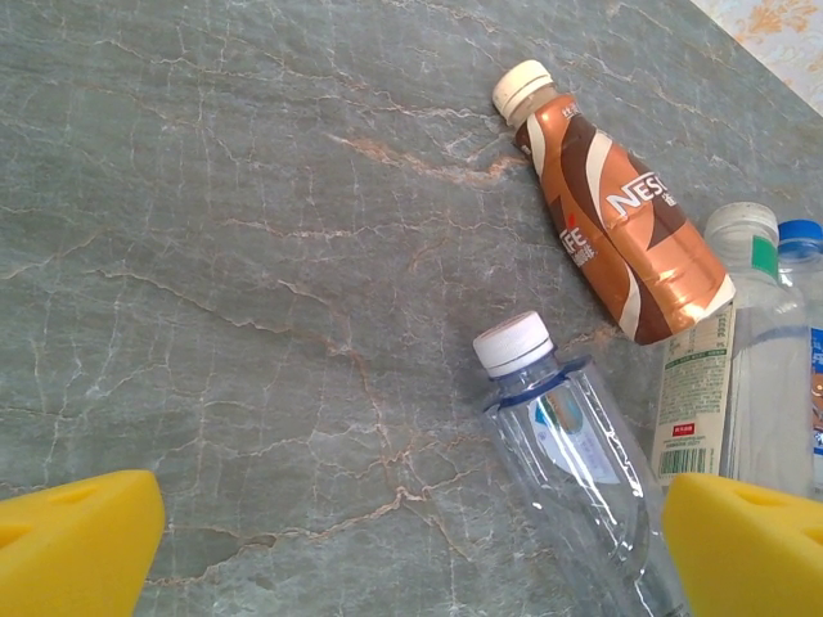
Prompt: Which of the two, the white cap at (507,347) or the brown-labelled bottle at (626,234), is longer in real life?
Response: the brown-labelled bottle

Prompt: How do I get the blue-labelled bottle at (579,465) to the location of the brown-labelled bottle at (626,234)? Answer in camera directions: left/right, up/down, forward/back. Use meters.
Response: right by 0.038 m, then up by 0.100 m, then forward by 0.043 m

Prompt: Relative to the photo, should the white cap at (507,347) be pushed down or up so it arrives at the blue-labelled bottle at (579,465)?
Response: down

